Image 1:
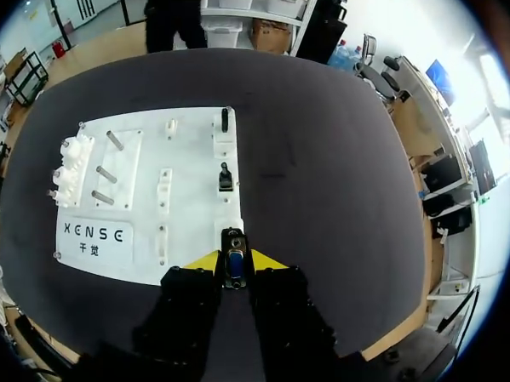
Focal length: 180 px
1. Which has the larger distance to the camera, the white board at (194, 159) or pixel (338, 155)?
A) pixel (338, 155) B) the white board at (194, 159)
A
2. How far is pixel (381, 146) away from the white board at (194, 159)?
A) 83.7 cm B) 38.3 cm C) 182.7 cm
B
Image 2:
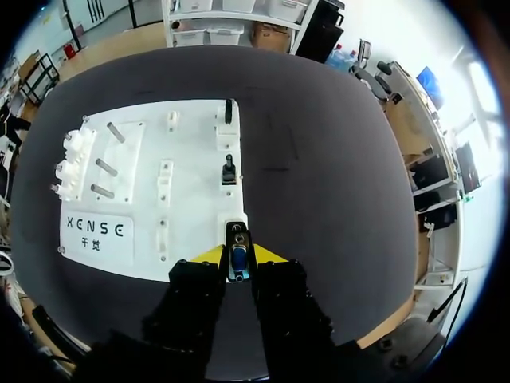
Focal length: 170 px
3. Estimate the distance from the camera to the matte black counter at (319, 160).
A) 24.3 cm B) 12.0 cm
A
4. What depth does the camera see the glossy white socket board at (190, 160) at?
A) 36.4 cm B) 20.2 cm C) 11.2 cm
B
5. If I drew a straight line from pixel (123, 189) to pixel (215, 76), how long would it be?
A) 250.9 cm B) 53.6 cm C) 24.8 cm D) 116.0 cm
C
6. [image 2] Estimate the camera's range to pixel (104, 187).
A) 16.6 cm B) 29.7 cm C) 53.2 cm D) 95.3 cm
A
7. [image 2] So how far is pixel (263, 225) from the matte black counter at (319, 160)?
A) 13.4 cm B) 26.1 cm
A
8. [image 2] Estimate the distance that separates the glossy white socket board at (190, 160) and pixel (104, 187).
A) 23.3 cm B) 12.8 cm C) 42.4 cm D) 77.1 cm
B
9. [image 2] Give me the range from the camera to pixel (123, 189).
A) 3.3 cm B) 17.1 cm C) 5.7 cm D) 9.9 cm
B
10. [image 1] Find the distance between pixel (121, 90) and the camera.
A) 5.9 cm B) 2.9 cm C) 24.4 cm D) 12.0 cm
C
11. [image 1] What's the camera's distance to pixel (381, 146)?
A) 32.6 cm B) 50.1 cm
A
